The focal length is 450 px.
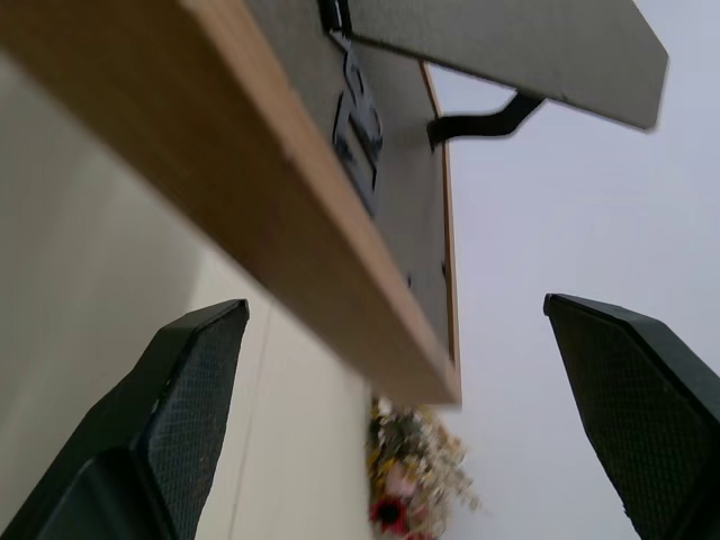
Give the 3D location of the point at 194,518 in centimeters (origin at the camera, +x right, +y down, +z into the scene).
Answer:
(-2.6, 4.0, 7.0)

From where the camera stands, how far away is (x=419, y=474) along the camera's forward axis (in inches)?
20.78

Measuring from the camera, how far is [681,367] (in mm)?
65

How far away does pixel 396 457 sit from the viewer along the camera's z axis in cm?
53.9

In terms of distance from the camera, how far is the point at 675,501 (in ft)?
0.21

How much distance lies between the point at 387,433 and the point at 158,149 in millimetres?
544

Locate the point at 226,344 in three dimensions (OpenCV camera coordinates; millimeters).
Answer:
(-25, 15, 86)

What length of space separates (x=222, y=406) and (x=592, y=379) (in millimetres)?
71

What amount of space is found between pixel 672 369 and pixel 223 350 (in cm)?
7.5

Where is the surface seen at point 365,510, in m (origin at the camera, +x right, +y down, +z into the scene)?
(0.013, 0.297, 0.542)

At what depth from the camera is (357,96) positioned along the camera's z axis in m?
0.11

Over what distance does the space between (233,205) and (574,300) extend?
71 mm

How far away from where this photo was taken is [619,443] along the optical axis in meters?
0.07

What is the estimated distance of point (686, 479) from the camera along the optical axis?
0.06 metres

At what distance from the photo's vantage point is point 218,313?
3.31 inches

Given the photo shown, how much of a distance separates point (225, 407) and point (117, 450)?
3.3 centimetres

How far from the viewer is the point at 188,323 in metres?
0.08
